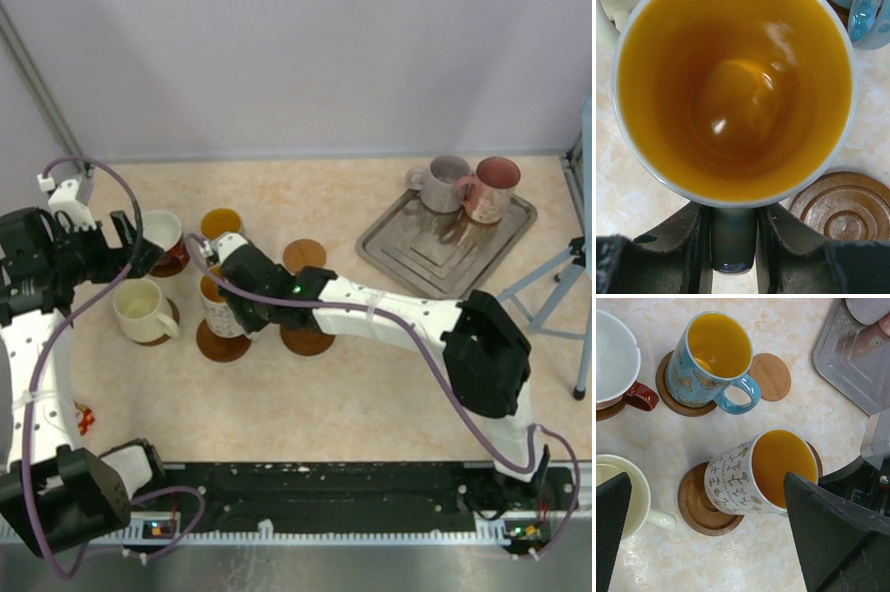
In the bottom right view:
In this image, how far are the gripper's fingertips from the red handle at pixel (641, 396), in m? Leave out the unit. 0.188
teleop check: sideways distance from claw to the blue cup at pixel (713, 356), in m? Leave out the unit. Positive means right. +0.008
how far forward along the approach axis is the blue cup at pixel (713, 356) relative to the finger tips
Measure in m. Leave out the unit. 0.245
